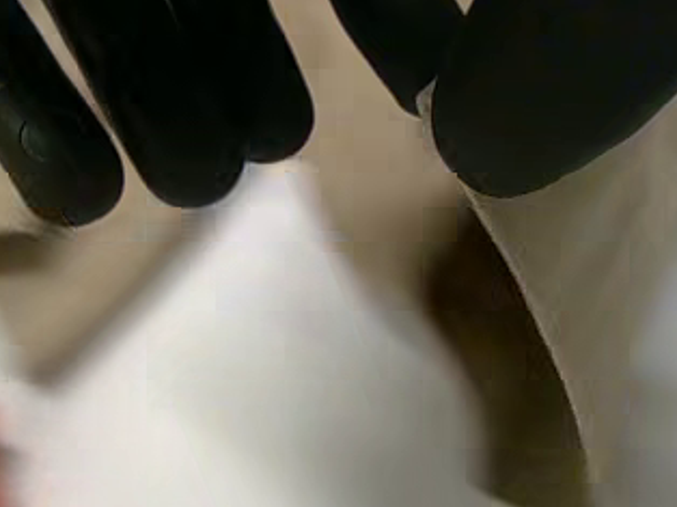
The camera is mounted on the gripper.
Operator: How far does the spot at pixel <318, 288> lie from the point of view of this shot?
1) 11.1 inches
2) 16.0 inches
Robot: 1
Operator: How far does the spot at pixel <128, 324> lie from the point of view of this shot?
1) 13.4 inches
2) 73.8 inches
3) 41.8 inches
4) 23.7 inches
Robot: 1
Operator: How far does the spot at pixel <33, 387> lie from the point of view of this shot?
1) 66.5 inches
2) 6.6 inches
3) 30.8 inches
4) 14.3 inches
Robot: 4
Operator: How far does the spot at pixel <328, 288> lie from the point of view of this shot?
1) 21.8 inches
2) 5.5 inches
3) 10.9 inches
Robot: 3
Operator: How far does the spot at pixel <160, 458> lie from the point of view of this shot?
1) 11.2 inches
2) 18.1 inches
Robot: 1
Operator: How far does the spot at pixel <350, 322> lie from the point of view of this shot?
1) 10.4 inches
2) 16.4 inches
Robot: 1
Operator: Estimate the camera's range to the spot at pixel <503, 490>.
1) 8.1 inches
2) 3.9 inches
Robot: 1
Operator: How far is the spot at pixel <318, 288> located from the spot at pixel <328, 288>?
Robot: 0.2 inches.
